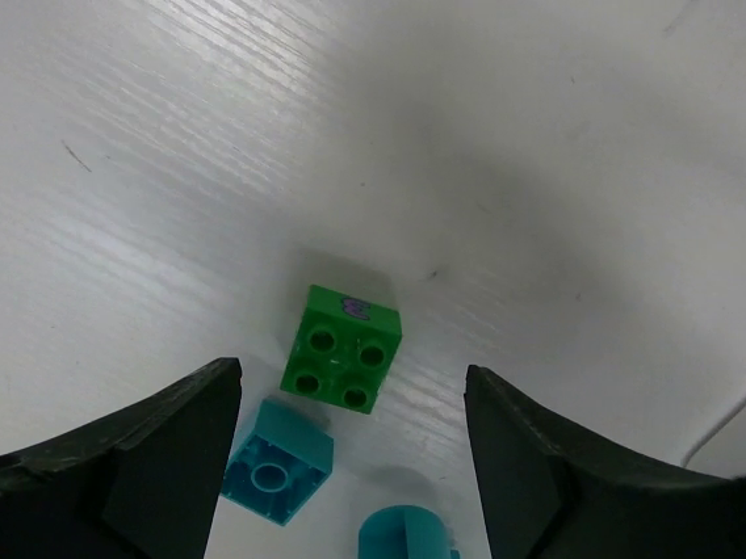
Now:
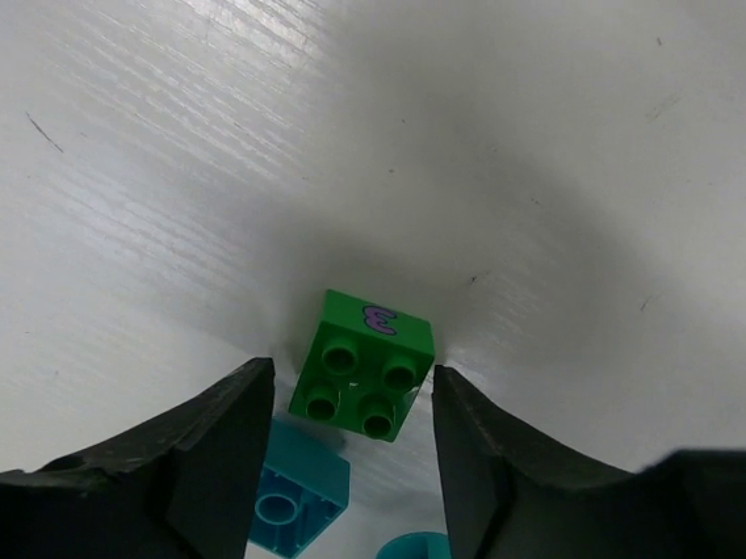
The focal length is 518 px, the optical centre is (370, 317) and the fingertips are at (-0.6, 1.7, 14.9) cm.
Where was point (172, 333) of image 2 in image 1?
[178, 325]
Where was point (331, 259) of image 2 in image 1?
[314, 259]
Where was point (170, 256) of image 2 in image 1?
[177, 258]
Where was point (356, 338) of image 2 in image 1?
[336, 323]
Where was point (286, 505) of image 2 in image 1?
[279, 474]
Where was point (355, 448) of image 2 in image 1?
[339, 424]
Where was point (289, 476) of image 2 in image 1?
[281, 446]
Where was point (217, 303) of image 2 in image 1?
[216, 298]
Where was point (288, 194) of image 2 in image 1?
[277, 204]
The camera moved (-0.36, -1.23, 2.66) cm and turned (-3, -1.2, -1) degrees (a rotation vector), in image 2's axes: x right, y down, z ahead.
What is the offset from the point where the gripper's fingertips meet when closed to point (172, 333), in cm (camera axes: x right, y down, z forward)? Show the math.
Match in image 1: (178, 325)
Lens distortion: small
Without the rotation = (178, 325) rotated by (3, 1.2, 1) degrees = (190, 295)
Parallax in y = 295 - 333 = -38 px
Pixels from centre = 295 - 317 = -22 px
Depth = (focal length · move down - pixels from centre · move ahead) / parallax = (518 · (-1.23) - (-22) · 2.66) / (-38) = (-637.14 - (-58.52)) / (-38) = -578.62 / (-38) = 15.2 cm
Right of the camera = (x - centre x) · depth / focal length = (172 - 370) · 15.2 / 518 = -5.8 cm
Down from the camera = (y - centre y) · depth / focal length = (333 - 317) · 15.2 / 518 = 0.5 cm
From the fingertips = (right, down, depth) - fingertips = (-5.8, 0.5, 15.2) - (-0.6, 1.7, 14.9) = (-5.2, -1.2, 0.3) cm
Between the fingers? no
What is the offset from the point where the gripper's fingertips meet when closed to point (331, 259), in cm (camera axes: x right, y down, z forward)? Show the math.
Match in image 1: (314, 259)
Lens distortion: small
Without the rotation = (314, 259) rotated by (3, 1.2, 1) degrees = (326, 231)
Parallax in y = 231 - 259 = -28 px
Pixels from centre = 231 - 317 = -86 px
Depth = (focal length · move down - pixels from centre · move ahead) / parallax = (518 · (-1.23) - (-86) · 2.66) / (-28) = (-637.14 - (-228.76)) / (-28) = -408.38 / (-28) = 14.6 cm
Right of the camera = (x - centre x) · depth / focal length = (331 - 370) · 14.6 / 518 = -1.1 cm
Down from the camera = (y - centre y) · depth / focal length = (259 - 317) · 14.6 / 518 = -1.6 cm
From the fingertips = (right, down, depth) - fingertips = (-1.1, -1.6, 14.6) - (-0.6, 1.7, 14.9) = (-0.5, -3.3, -0.3) cm
Between the fingers? no
